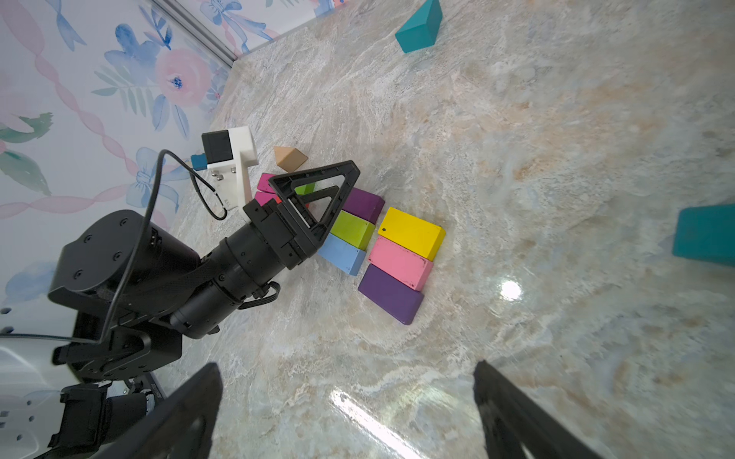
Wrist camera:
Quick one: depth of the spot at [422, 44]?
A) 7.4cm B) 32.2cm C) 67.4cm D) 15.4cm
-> B
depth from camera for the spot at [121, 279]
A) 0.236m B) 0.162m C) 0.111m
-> B
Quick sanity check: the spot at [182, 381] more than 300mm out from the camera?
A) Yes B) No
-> A
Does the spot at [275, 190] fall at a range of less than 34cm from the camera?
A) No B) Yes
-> B
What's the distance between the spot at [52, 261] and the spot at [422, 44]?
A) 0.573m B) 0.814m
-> B
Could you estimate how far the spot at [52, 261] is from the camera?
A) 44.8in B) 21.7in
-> B
